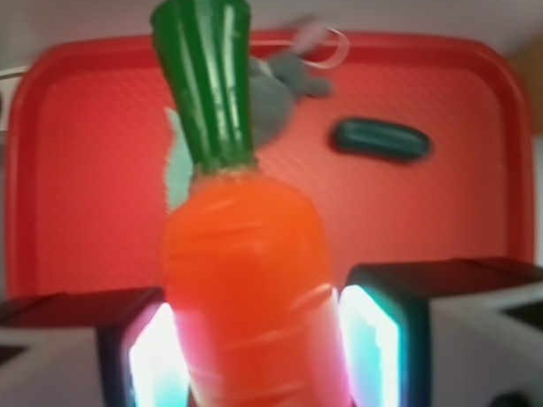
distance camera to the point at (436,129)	24cm
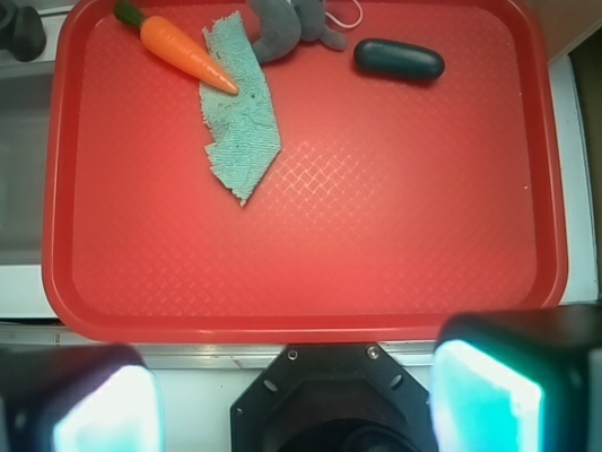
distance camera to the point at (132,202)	31cm
